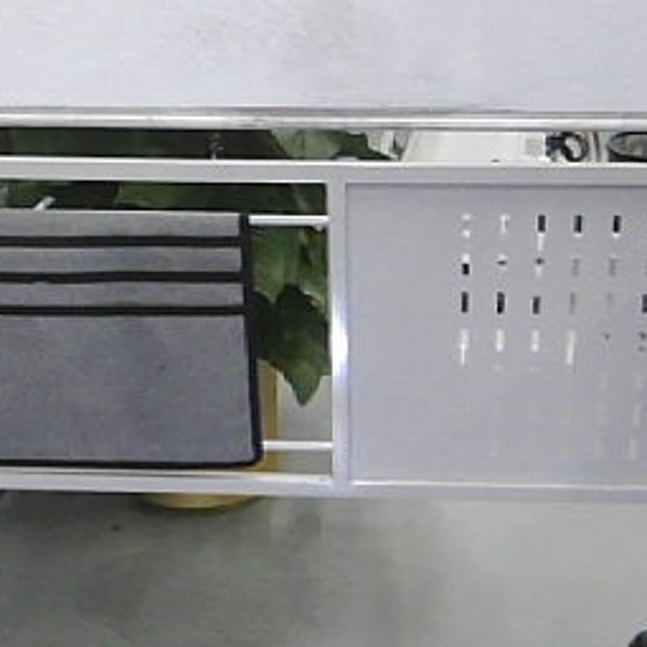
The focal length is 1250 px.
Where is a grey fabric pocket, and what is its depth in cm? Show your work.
Position in the image: (72, 333)
Edge pixels: (67, 211), (67, 465)
Span in pixels = 465 - 211 = 254 px
Actual span: about 29.2 cm
Depth = focal length * actual span / span in pixels = 1250 * 29.2 / 254 = 143.7 cm
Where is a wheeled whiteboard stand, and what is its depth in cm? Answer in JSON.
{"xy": [183, 34], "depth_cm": 124.0}
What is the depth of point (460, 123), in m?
1.246
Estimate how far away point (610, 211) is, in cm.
129.2
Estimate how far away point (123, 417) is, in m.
1.416
